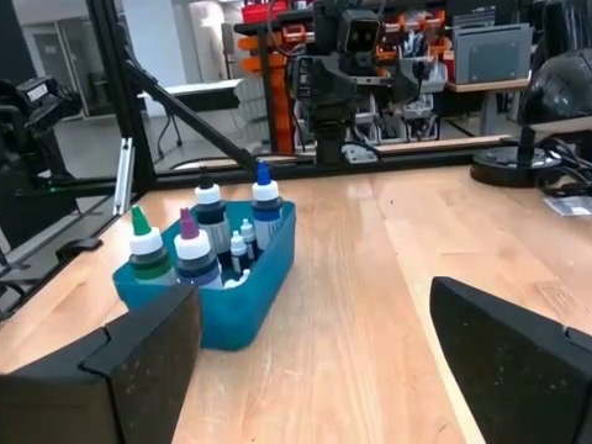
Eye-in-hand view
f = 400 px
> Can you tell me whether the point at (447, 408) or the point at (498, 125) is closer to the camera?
point at (447, 408)
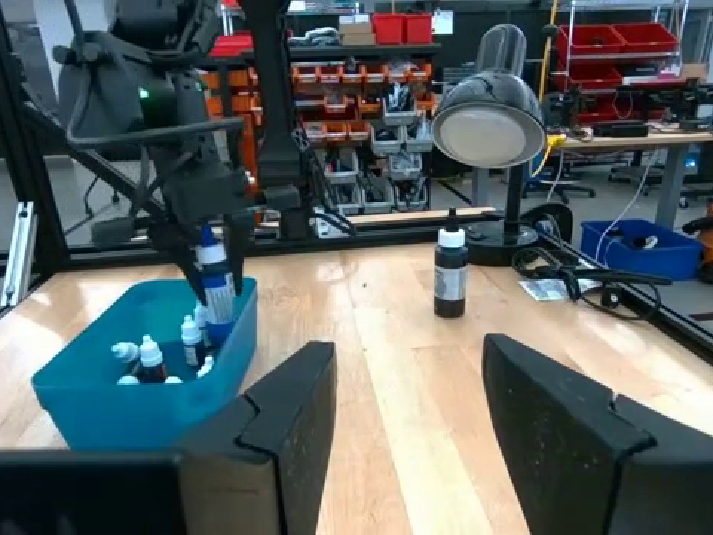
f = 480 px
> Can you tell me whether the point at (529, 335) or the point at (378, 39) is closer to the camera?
point at (529, 335)
